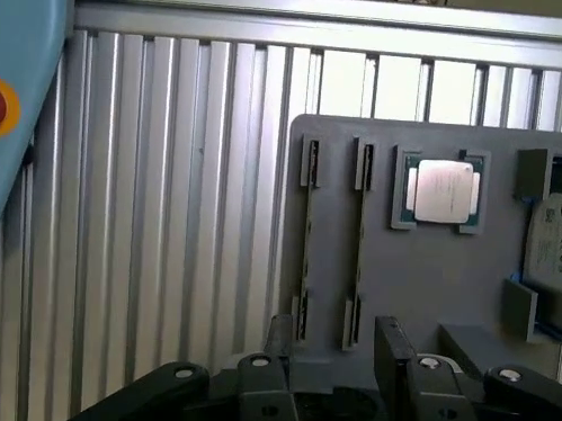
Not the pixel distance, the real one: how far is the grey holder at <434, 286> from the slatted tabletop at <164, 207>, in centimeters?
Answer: 20.3 centimeters
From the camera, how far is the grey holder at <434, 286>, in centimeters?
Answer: 31.6 centimeters
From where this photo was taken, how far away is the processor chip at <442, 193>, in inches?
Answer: 11.7 inches
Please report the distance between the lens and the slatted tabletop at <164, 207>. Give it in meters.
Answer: 0.327 meters
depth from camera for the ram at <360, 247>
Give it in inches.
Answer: 12.2 inches
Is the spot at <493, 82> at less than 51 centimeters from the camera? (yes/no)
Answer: yes
